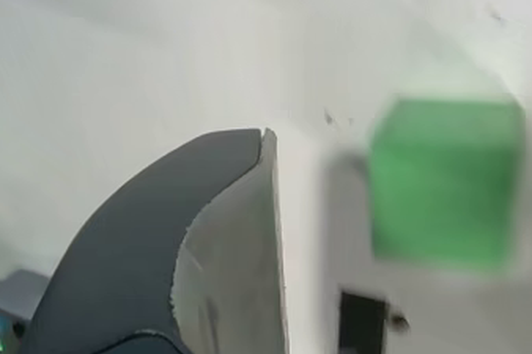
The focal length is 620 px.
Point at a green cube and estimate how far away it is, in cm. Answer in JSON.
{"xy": [449, 186], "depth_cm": 17.1}
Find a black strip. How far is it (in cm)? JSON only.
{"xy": [362, 332], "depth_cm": 25.5}
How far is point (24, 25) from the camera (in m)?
0.26
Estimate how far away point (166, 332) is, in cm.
7.3
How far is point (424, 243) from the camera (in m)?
0.18
